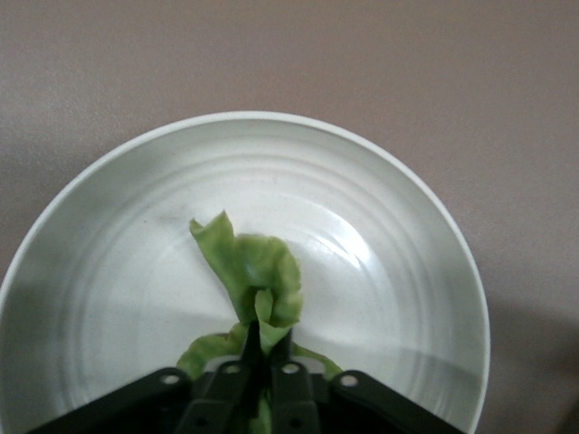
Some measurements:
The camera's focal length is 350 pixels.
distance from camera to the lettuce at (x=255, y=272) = 150 millimeters
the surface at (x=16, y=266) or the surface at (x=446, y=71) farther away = the surface at (x=446, y=71)
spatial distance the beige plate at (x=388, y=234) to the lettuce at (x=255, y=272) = 60 millimeters
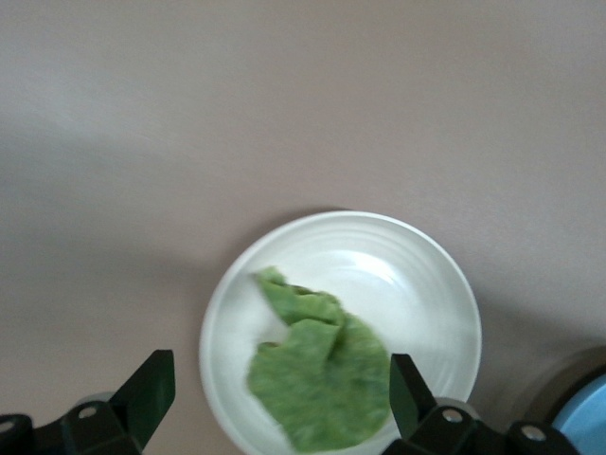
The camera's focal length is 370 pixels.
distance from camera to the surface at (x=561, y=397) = 293 millimeters
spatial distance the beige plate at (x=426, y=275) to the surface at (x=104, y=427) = 219 millimeters
